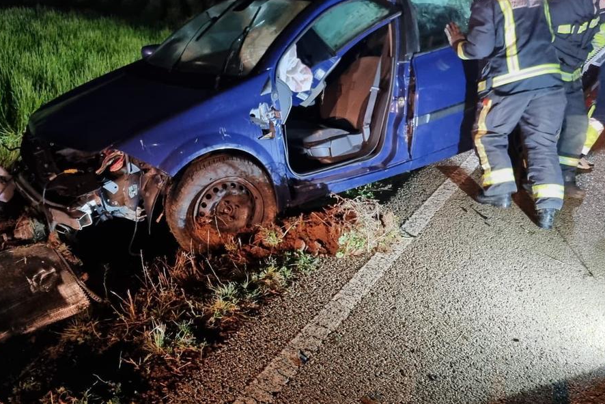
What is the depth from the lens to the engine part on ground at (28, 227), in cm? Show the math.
Edge pixels: (13, 229), (46, 228)
Actual size across the view ≈ 22.3 cm
Apparent size = √((46 − 13)² + (229 − 228)²) = 33 px
Focal length ≈ 510 px
Distance from the camera = focal length × actual size / apparent size = 510 × 22.3 / 33 = 344.6 cm
